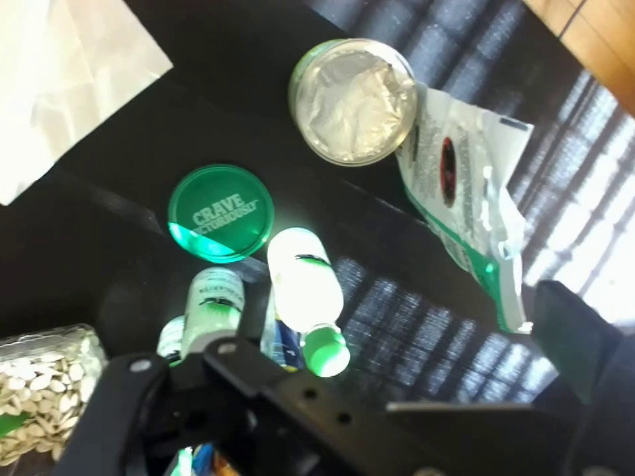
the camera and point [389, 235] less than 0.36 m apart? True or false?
False
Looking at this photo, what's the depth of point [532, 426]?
The camera is separated from point [532, 426] by 0.09 m.
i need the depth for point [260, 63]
In camera coordinates, point [260, 63] has a depth of 0.38 m.
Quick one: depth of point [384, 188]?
The camera is separated from point [384, 188] by 0.44 m.
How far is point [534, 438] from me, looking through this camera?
Along the camera's viewing axis, point [534, 438] is 0.09 m out.
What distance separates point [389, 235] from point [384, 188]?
In the real scene, point [389, 235] and point [384, 188] are separated by 0.05 m, point to point.
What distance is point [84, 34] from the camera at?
From the viewpoint of this photo, point [84, 34] is 0.35 m away.
